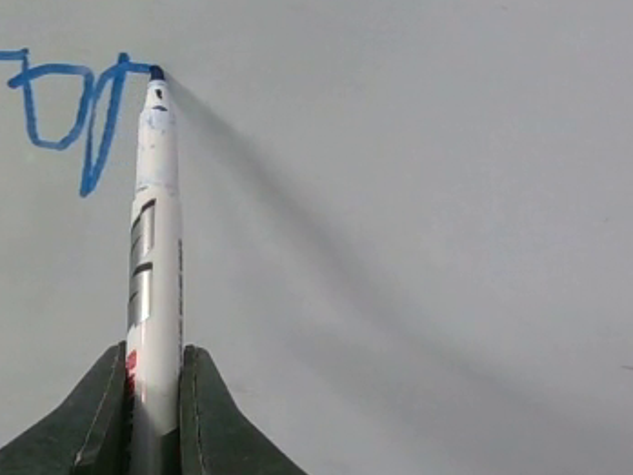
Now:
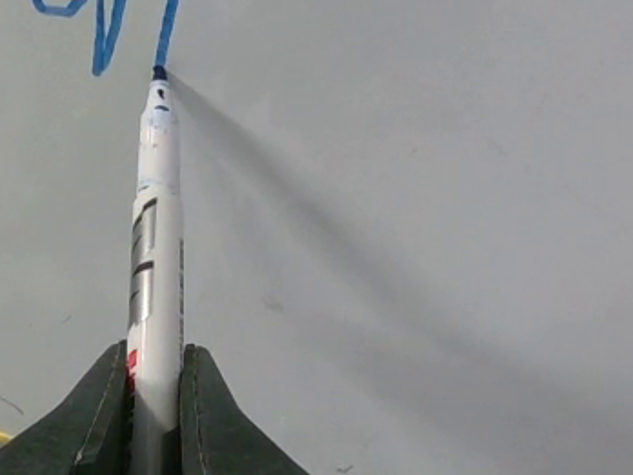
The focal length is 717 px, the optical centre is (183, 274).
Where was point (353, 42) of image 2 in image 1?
[305, 180]
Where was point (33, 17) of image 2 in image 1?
[29, 148]
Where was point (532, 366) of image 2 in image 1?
[462, 435]
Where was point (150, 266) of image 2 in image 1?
moved
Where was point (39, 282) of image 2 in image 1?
[23, 362]
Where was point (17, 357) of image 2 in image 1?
out of view
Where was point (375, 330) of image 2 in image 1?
[327, 405]
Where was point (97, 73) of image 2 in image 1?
[84, 195]
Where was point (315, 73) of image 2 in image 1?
[273, 201]
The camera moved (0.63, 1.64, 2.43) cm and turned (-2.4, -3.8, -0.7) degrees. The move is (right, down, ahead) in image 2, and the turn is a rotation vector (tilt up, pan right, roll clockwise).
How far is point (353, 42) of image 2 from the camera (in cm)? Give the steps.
Match in image 1: (305, 180)
Lens distortion: small
Without the rotation = (305, 180) rotated by (2.4, 3.8, 0.7) degrees = (357, 150)
Parallax in y = 150 - 42 = 108 px
Pixels from centre = 150 - 274 = -124 px
Depth = (focal length * move down - pixels from centre * move ahead) / parallax = (717 * 1.64 - (-124) * 2.43) / 108 = (1175.88 - (-301.32)) / 108 = 1477.2 / 108 = 13.7 cm
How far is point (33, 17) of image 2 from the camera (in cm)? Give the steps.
Match in image 1: (29, 148)
Lens distortion: small
Without the rotation = (29, 148) rotated by (2.4, 3.8, 0.7) degrees = (79, 117)
Parallax in y = 117 - 17 = 100 px
Pixels from centre = 117 - 274 = -157 px
Depth = (focal length * move down - pixels from centre * move ahead) / parallax = (717 * 1.64 - (-157) * 2.43) / 100 = (1175.88 - (-381.51)) / 100 = 1557.39 / 100 = 15.6 cm
